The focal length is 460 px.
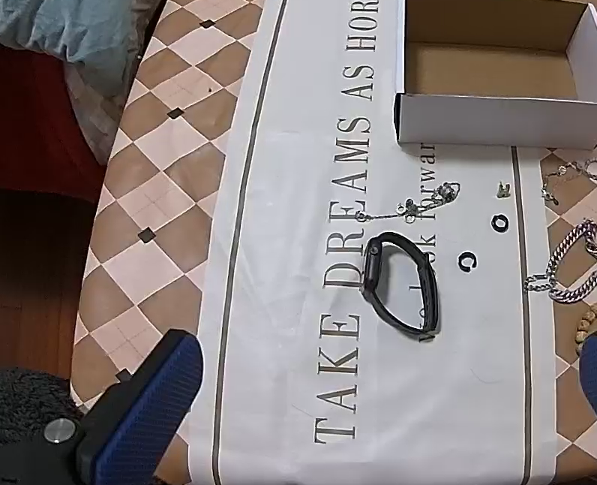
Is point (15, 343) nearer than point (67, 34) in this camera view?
No

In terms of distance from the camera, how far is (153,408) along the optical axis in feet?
0.30

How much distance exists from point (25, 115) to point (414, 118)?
1.708 feet

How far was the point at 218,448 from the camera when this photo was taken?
317mm

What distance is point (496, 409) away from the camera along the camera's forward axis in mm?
290

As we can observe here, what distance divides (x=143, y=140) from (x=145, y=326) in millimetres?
174

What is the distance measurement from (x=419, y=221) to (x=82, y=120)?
43.9cm

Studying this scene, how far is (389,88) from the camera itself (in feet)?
1.28

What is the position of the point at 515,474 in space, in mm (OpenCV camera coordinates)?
(145, 170, 272)

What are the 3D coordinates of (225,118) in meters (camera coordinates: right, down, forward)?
(-0.069, -0.110, 0.407)

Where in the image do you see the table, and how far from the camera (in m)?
[160,169], 0.401 m

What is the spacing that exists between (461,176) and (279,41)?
0.741 feet

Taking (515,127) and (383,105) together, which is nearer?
(515,127)

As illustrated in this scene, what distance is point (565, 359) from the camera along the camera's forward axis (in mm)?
290

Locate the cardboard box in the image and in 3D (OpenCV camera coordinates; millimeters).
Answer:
(503, 122), at (155, -91, 317)

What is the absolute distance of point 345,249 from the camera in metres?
0.35

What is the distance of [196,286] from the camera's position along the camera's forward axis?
360 mm

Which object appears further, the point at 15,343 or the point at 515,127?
the point at 15,343

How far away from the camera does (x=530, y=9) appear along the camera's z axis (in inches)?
13.03
